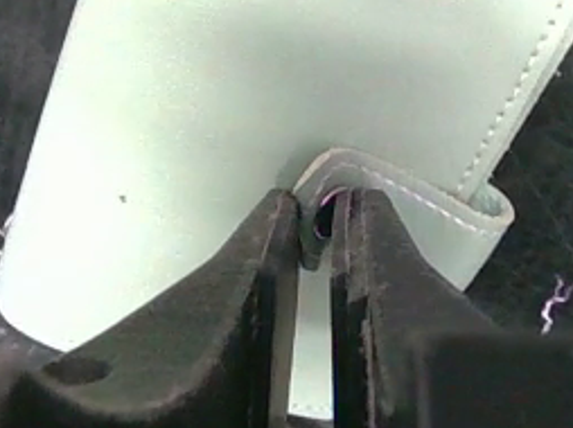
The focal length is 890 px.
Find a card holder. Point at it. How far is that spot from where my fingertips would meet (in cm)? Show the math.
Where the fingertips would meet: at (318, 205), depth ~ 14.9 cm
Card holder: at (292, 23), depth ~ 13.6 cm
Ahead = object depth - fingertip depth = 13.6 - 14.9 = -1.3 cm
Right of the fingertips ~ -0.3 cm
Down from the fingertips ~ -2.9 cm
Straight-line distance = sqrt(ahead**2 + right**2 + down**2) = sqrt((-1.3)**2 + (-0.3)**2 + (-2.9)**2) = 3.2 cm
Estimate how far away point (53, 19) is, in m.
0.175
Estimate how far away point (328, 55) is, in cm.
13.8
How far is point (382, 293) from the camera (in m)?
0.094
